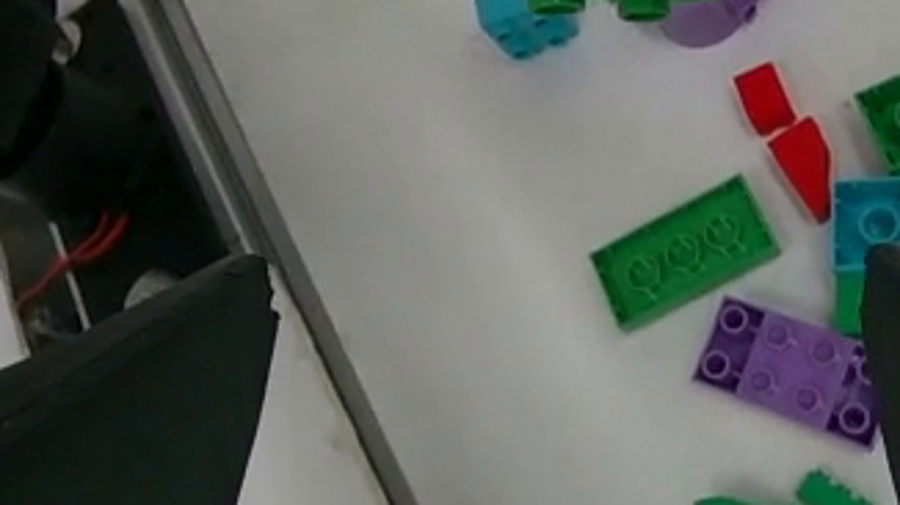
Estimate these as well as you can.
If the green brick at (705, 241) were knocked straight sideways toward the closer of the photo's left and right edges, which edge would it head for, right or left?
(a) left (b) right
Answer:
b
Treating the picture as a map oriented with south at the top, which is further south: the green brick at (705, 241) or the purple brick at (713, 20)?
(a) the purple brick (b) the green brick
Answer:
a
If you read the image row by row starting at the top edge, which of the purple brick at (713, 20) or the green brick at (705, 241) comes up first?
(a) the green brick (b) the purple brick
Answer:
b
